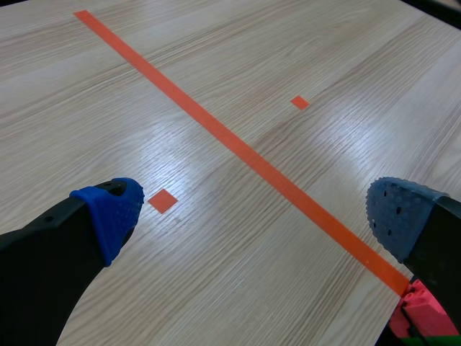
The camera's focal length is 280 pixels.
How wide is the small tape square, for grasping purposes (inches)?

0.8

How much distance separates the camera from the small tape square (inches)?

10.3

